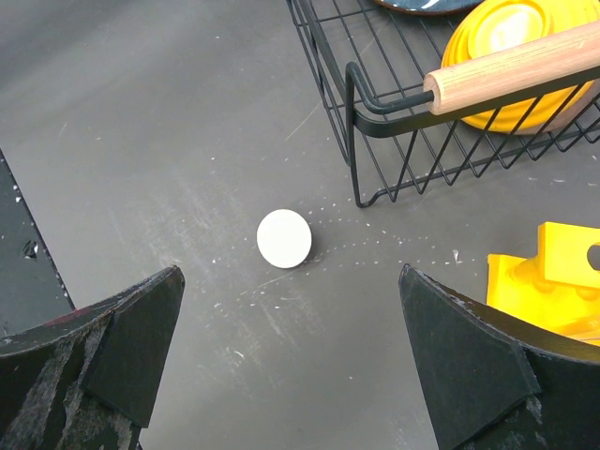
What is the Euclidean distance from the gripper fingertips to the white disc seen at (284, 238)? Give it in millimeters. Leave out the unit.
=> 183
Which way to the rack seen at (373, 52) from the tool tip, left or right?
=> right
Depth to the rack seen at (373, 52), please. Give it in millimeters. Leave out the unit.
=> 400
distance gripper fingertips→the wooden stick seen at (563, 53)? Give it in millimeters. Leave out the unit.
=> 146
